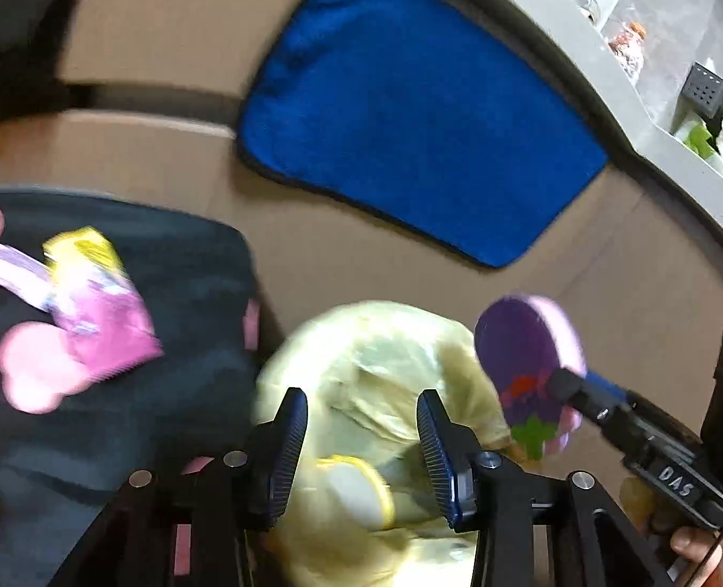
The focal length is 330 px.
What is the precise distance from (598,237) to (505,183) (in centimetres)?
16.7

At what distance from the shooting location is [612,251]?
31.7cm

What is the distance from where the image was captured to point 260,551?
4.99 inches

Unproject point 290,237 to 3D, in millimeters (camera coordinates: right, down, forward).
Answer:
(-65, -52, 294)

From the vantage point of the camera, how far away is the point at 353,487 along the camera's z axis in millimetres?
171

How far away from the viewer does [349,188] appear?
0.267 meters

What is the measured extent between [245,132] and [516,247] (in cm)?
33.1

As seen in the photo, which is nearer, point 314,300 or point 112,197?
point 112,197

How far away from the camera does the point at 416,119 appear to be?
9.11 inches

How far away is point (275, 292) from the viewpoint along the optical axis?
0.336 m

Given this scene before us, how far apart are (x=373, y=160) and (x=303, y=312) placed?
0.626ft

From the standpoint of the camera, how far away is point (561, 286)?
1.258ft

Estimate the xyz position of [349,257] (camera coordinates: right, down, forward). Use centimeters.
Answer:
(-1.2, -3.7, 33.1)

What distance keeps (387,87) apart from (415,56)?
0.034m

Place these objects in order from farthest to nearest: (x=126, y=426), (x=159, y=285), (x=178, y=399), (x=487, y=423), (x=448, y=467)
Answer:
(x=487, y=423) → (x=159, y=285) → (x=178, y=399) → (x=126, y=426) → (x=448, y=467)

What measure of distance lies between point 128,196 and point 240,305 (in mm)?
140

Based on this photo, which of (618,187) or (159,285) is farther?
(618,187)

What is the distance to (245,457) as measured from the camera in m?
0.075

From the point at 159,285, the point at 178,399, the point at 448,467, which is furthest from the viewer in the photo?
the point at 159,285

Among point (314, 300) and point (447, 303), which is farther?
point (447, 303)

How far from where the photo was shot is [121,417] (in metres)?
0.134

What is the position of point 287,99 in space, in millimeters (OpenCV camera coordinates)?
(-51, -136, 195)

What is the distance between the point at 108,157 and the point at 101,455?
0.703ft
